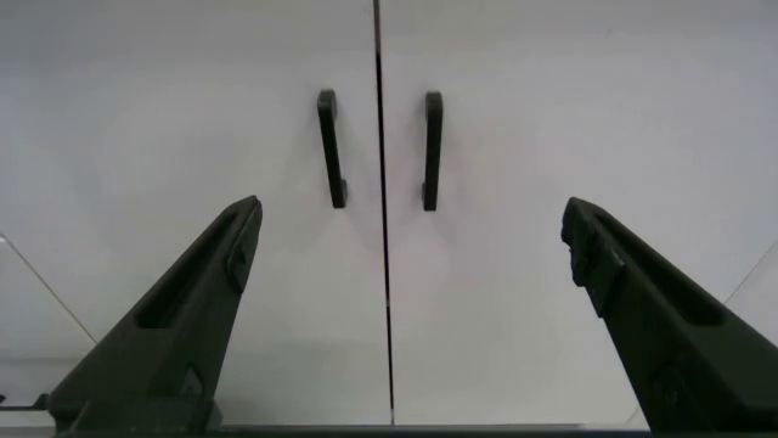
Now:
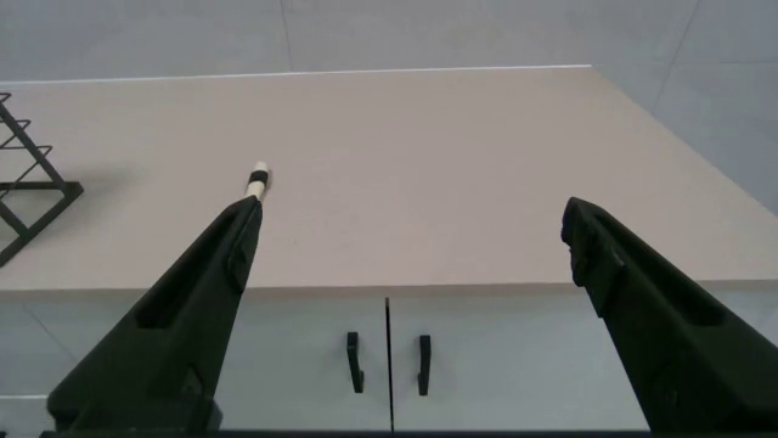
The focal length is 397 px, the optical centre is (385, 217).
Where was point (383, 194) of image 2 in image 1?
out of view
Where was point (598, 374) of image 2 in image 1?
[705, 180]
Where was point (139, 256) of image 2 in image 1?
out of view
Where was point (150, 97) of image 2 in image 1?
out of view
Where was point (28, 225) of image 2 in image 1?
out of view
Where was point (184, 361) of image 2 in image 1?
on the gripper
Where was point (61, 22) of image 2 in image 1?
out of view
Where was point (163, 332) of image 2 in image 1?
on the gripper
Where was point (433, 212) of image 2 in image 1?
out of view
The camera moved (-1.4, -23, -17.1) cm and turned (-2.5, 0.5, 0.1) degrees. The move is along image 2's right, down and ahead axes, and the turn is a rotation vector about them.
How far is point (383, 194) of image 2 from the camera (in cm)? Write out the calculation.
Same point in image 1: out of view, so can't triangulate
Depth by eye ≈ 45.9 cm
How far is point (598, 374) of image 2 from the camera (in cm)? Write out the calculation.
Same point in image 1: (705, 180)
Lens distortion: small
With the camera's turn undone = (705, 180) rotated by (2.5, -0.5, -0.1) degrees = (701, 162)
Parallax in y = 162 − 374 = -212 px
Pixels from centre = 162 − 217 = -55 px
Depth = (focal length × move down − pixels from centre × move ahead) / parallax = (397 × (-23) − (-55) × (-17.1)) / (-212) = (-9131 − 940.5) / (-212) = -10071.5 / (-212) = 47.5 cm
